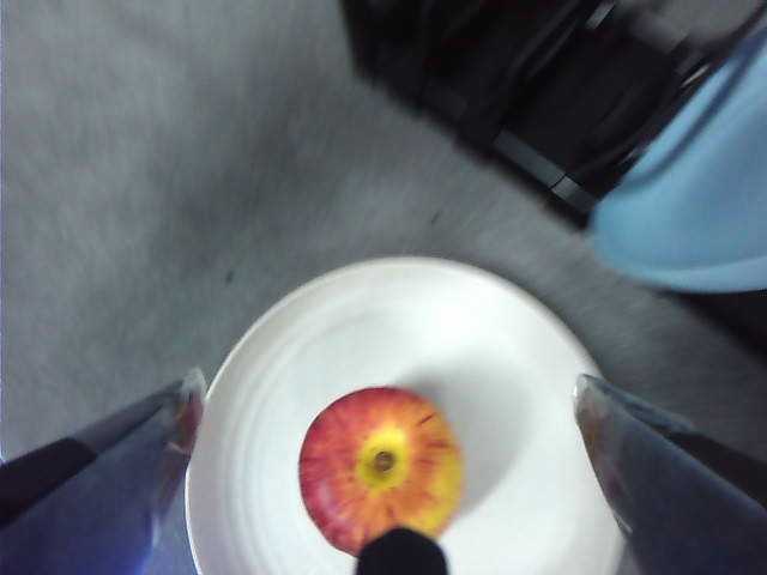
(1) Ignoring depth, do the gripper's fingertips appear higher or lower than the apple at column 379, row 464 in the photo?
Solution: higher
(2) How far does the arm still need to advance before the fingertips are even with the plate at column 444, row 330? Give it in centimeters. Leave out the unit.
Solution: 13
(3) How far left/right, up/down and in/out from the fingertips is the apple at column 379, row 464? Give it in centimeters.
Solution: 1 to the left; 7 down; 6 forward
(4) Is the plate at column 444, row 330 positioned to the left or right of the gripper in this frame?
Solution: right
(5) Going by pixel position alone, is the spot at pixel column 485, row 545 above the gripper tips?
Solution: no
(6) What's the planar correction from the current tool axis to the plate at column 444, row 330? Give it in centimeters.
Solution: 3 to the right; 5 down
